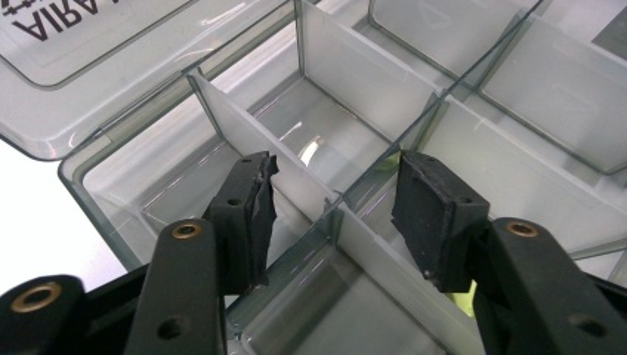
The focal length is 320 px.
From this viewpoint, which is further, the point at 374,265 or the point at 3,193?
the point at 3,193

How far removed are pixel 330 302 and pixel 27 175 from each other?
140 millimetres

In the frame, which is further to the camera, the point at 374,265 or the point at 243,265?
the point at 374,265

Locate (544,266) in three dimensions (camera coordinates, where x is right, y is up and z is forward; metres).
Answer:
(0.039, -0.015, 0.054)

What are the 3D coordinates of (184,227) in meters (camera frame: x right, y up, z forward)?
(-0.027, -0.010, 0.068)

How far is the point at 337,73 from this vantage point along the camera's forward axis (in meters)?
0.131

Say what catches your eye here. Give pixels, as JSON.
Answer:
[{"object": "white divider", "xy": [244, 129]}]

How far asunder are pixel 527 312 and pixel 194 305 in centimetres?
5.1

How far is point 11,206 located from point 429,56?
0.197 m

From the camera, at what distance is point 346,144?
13.9 cm

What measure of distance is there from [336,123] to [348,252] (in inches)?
2.29

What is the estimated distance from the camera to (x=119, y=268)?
0.121 meters

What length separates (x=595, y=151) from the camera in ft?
0.420

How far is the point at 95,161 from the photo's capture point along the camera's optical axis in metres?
0.095

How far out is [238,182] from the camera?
0.260 ft

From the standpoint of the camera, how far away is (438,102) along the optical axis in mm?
98

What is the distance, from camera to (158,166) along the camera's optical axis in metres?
0.136
